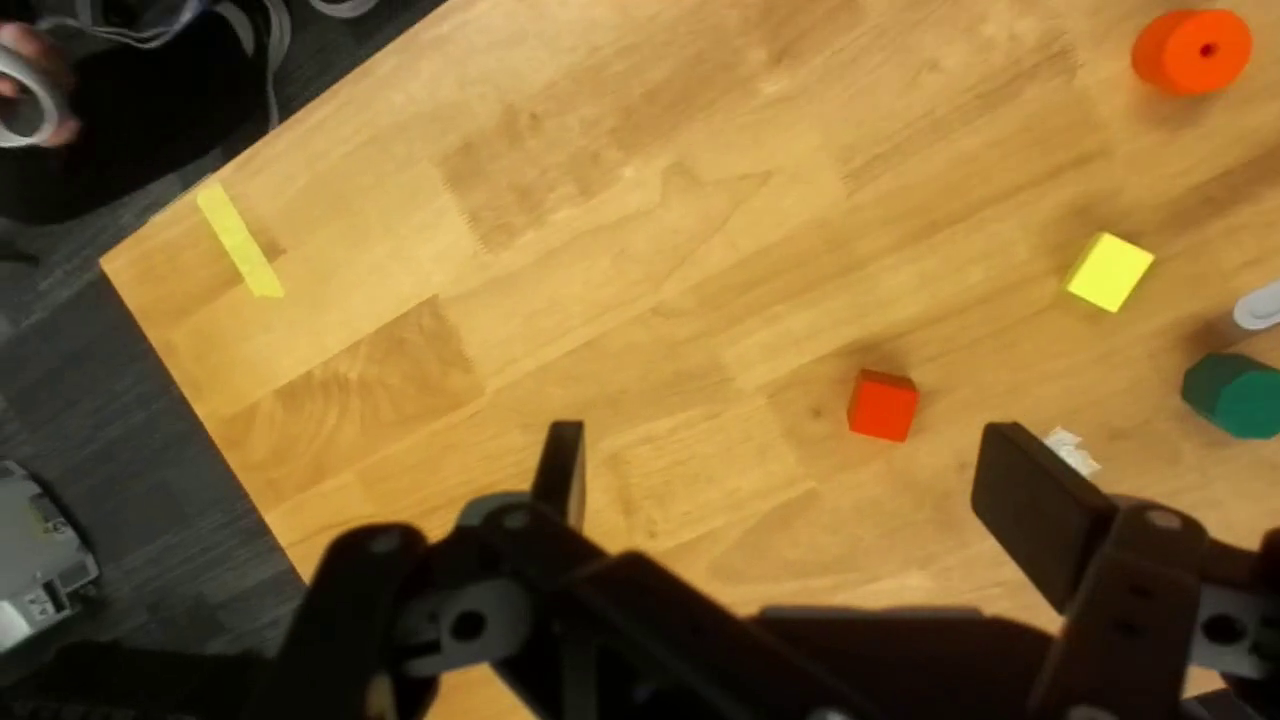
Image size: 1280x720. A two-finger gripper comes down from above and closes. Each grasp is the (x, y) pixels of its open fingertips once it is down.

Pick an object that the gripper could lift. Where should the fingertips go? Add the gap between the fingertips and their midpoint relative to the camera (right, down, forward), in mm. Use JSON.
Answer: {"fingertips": [[833, 389], [925, 408]], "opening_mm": 55, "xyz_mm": [143, 21, 446]}

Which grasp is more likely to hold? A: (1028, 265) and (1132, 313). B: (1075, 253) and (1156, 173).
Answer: A

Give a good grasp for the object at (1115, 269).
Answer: [[1033, 244], [1154, 293]]

